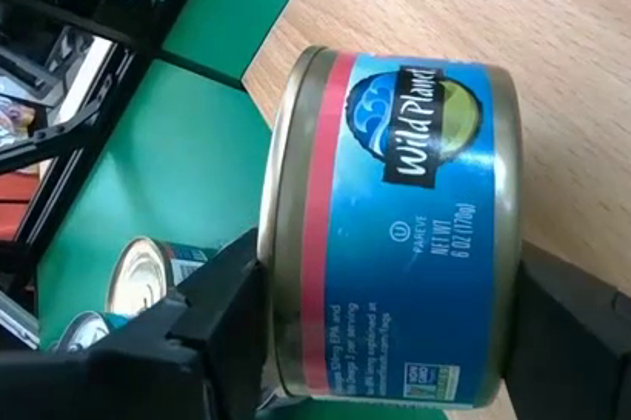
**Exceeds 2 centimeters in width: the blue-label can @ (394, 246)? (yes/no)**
yes

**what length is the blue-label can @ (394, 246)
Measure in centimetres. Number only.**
6.6

